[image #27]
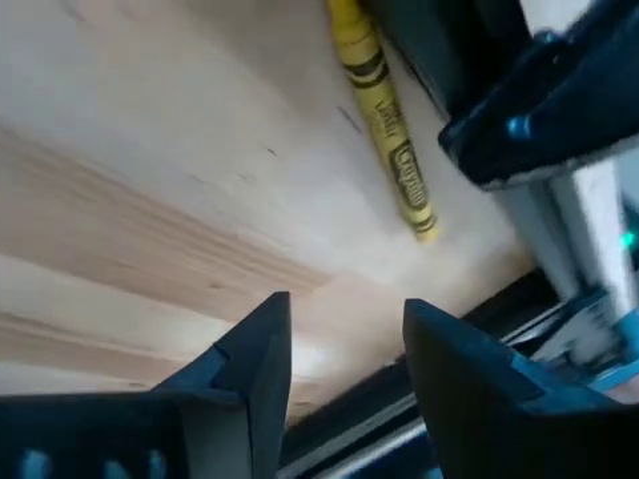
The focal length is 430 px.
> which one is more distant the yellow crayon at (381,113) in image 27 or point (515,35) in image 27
Looks like the yellow crayon at (381,113) in image 27.
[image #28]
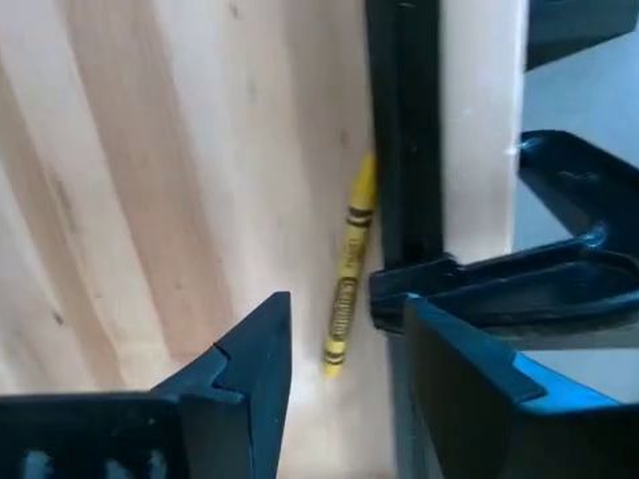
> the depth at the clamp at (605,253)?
Approximately 0.119 m.
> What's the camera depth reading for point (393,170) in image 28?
The depth is 0.129 m.
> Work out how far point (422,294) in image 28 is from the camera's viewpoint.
About 0.133 m.
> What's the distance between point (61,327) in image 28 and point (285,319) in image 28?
About 0.151 m, straight-line.
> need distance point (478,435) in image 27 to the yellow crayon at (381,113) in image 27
Just about 0.070 m.
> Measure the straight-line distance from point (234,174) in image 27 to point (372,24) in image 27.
Close to 0.046 m.
